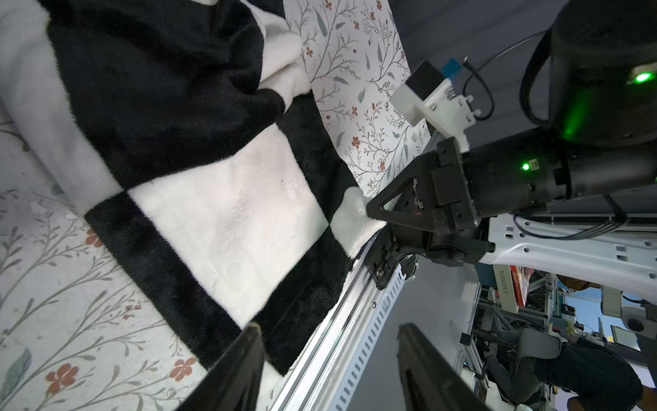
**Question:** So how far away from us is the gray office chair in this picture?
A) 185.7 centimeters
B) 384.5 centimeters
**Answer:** A) 185.7 centimeters

